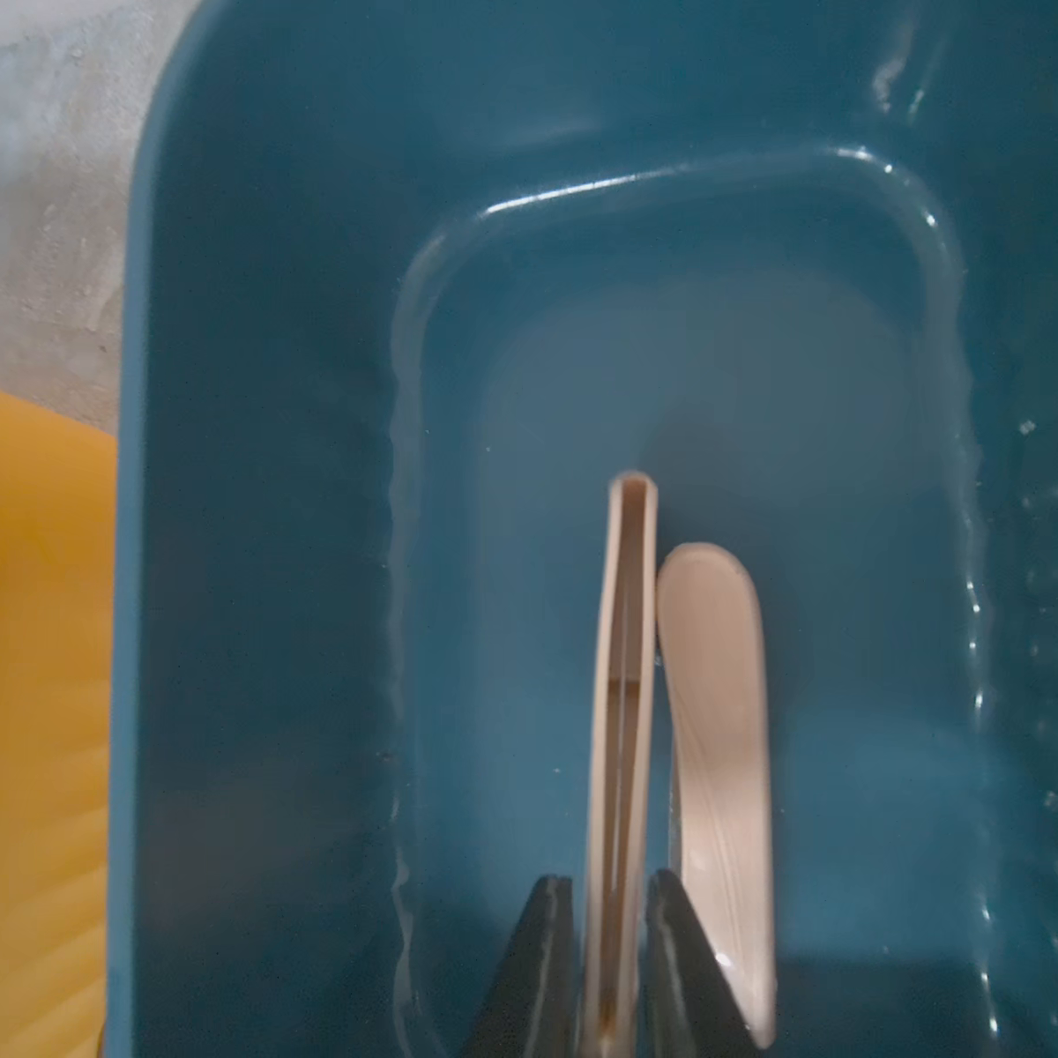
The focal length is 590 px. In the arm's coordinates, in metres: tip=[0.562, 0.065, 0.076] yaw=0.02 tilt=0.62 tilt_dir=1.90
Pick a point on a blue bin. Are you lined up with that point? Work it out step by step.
Blue bin: at (903, 270)
Going straight down, the gripper lands at: (609, 895)
Gap right in the image ≈ 0.058 m
Gap up in the image ≈ 0.114 m
Image right, in the arm's axes = (cos(yaw), sin(yaw)) = (cos(0.02), sin(0.02)) = (1.000, 0.020)
Image up, in the arm's axes = (-sin(yaw), cos(yaw)) = (-0.020, 1.000)
Move = gap right × image right + gap up × image up = 0.058 × (1.000, 0.020) + 0.114 × (-0.020, 1.000) = (0.056, 0.115) m
New position = tip + move = (0.562, 0.065) + (0.056, 0.115) = (0.618, 0.180) m
Length of the move = √(0.056² + 0.115²) = 0.128 m
Lined up (within 0.02 m)? 0.128 ≥ 0.02, so no
